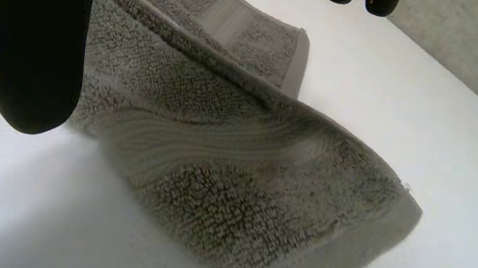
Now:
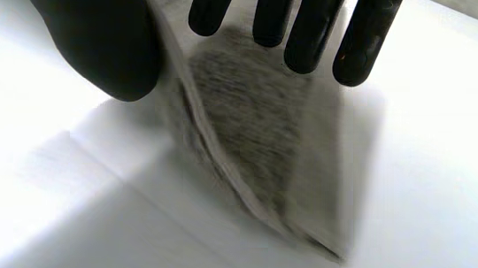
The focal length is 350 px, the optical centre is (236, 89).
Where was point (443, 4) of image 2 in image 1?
[422, 47]
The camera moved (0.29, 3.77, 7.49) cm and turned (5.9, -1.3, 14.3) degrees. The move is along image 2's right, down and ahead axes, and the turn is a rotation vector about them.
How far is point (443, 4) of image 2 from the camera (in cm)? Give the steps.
Match in image 1: (422, 47)
Lens distortion: small
With the camera's turn undone = (422, 47) rotated by (-5.9, 1.3, -14.3) degrees = (418, 37)
Shift in y = 37 - 4 = 33 px
Pixels from centre = 37 - 89 = -52 px
Depth = (focal length × move down - pixels from centre × move ahead) / shift = (350 × 3.77 - (-52) × 7.49) / 33 = (1319.5 - (-389.48)) / 33 = 1708.98 / 33 = 51.8 cm
